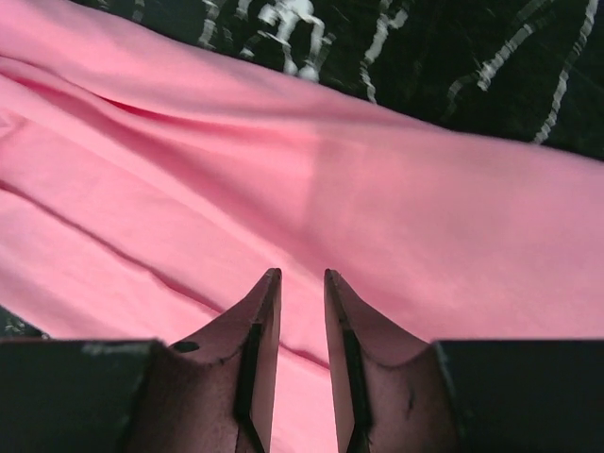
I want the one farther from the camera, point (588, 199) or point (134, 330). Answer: Of point (588, 199) and point (134, 330), the one sitting further away is point (134, 330).
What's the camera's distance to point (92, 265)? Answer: The distance between the camera and point (92, 265) comes out to 25.1 centimeters.
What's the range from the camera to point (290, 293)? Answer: The range from the camera to point (290, 293) is 21.1 centimeters.
